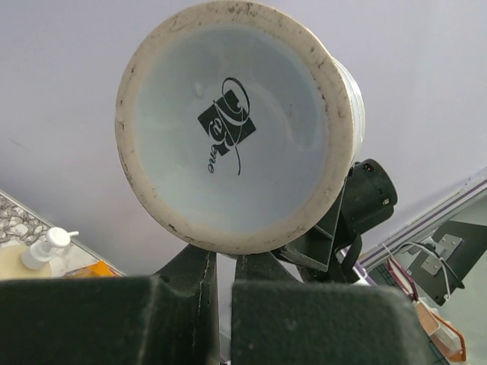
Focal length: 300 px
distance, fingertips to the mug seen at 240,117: 7.5 cm
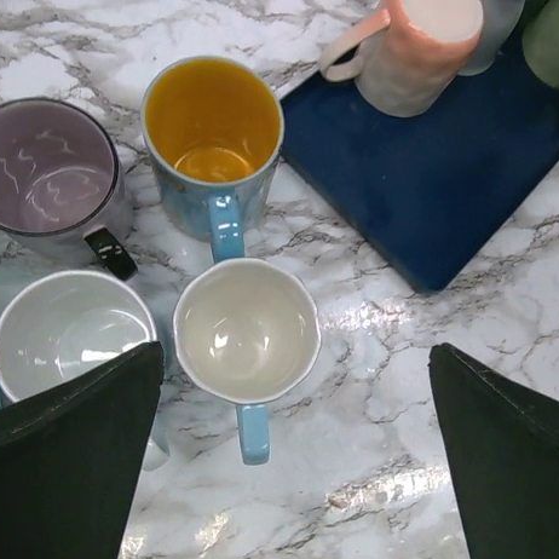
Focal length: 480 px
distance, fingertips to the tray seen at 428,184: 32.8 cm
